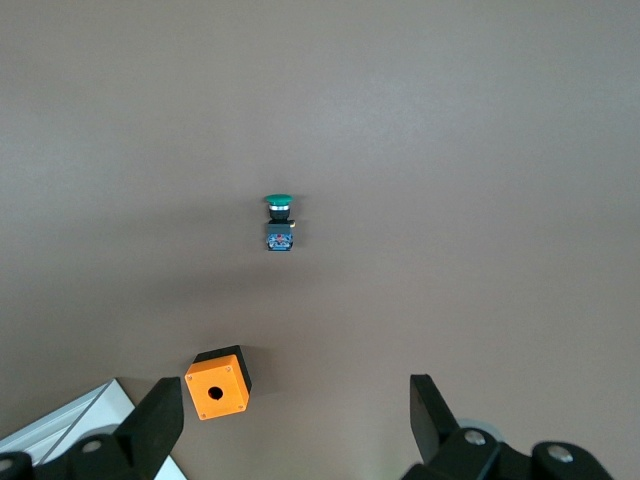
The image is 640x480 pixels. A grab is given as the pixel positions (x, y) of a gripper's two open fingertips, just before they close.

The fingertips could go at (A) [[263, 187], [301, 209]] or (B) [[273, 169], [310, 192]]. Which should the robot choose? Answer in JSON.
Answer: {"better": "A", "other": "misses"}

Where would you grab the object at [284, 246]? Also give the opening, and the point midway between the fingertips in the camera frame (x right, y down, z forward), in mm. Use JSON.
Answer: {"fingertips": [[262, 221], [301, 221]], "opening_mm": 57, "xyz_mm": [-59, -29, 568]}

